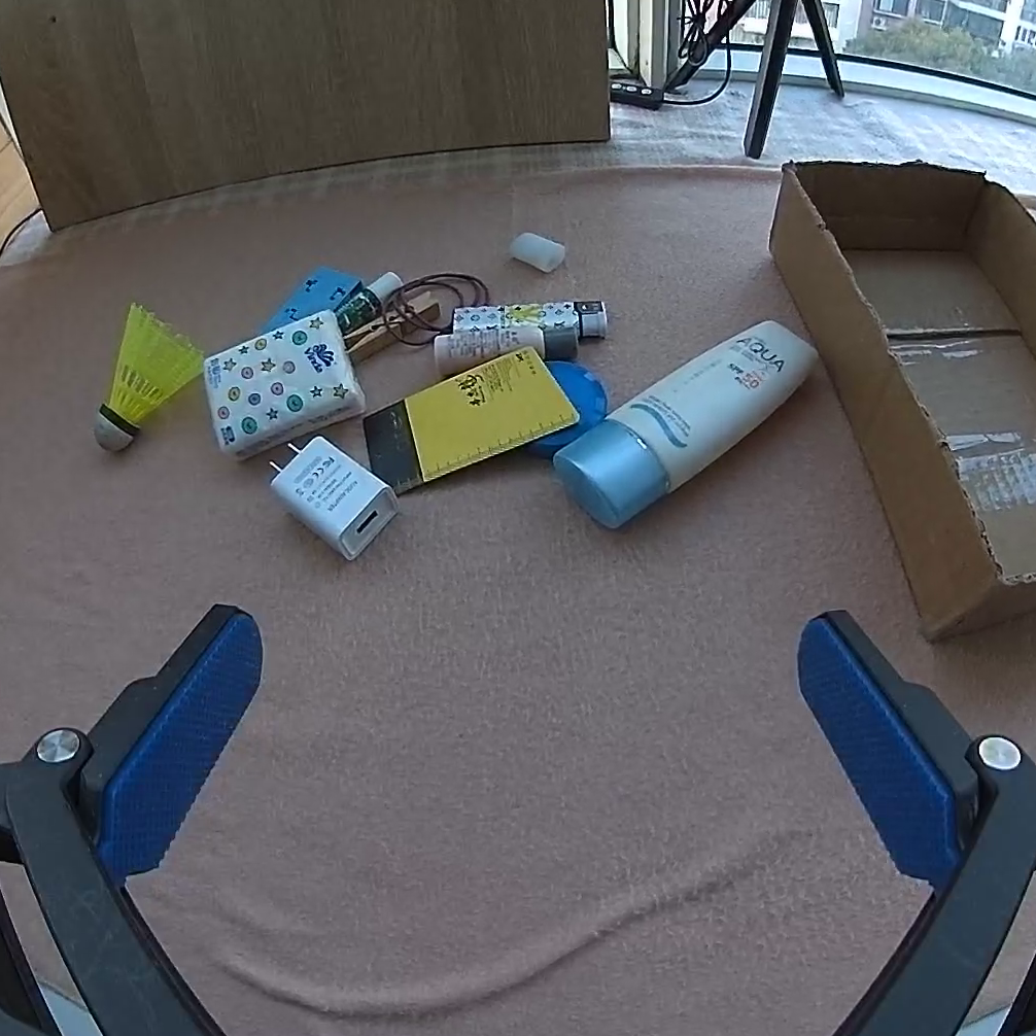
If the yellow card @ (489, 427) is going to bump into the tissue pack by moving sideways, it has to move which way in the picture, right or left?
left
To slip past the white-and-blue AQUA tube without contact, should the gripper travel along the right or left part of the frame?
left
Viewing this image upside down (turned, not mirrored), which side of the tissue pack is the white-and-blue AQUA tube on, right or left?
left
Which edge should a side-to-side scan start from, left or right, if the yellow shuttlecock is meant to come after the yellow card @ (489, 427)?
right
Is the yellow shuttlecock closer to the image's right edge than to its left edge?
no
